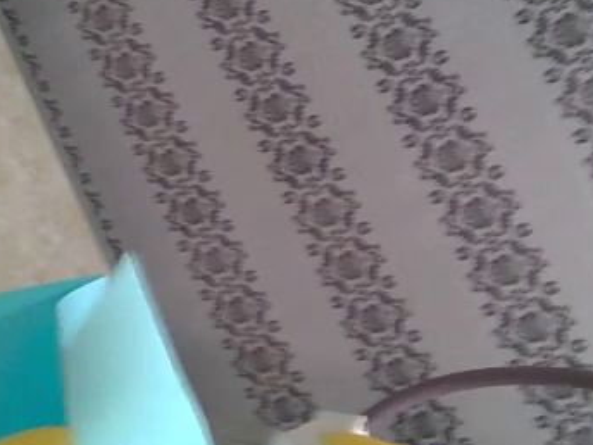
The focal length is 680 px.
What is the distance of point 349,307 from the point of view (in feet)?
2.34

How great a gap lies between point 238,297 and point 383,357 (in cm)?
16.2

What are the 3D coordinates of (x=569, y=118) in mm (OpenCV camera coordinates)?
(240, -93, 644)

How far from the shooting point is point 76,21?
731 mm

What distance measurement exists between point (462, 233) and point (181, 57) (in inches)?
13.25

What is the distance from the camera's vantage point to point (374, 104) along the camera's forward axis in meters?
0.68

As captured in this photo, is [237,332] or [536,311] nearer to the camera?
[536,311]

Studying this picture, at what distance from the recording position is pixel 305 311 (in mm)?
723

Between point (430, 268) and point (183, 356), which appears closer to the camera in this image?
point (430, 268)

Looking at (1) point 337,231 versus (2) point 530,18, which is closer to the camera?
(2) point 530,18

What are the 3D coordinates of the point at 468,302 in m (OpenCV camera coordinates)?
(0.162, 0.077, 0.687)

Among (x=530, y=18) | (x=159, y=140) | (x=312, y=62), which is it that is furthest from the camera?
(x=159, y=140)

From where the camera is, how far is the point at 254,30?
693 mm

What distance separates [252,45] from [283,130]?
9.2 centimetres

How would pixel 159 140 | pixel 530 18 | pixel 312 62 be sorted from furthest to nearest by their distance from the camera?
1. pixel 159 140
2. pixel 312 62
3. pixel 530 18

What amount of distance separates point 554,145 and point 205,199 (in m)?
0.34

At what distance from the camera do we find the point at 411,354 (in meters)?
0.71

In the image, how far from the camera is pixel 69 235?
62.6cm

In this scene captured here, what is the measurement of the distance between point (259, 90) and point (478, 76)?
20.9 cm

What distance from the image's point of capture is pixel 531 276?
26.41 inches

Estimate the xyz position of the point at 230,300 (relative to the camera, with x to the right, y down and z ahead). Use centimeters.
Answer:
(-7.3, 8.5, 73.9)

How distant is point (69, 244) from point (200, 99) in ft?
0.69

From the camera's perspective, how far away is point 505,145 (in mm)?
660
